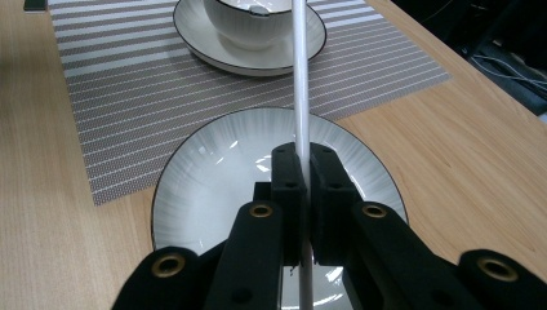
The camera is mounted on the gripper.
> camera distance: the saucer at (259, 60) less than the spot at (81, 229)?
No
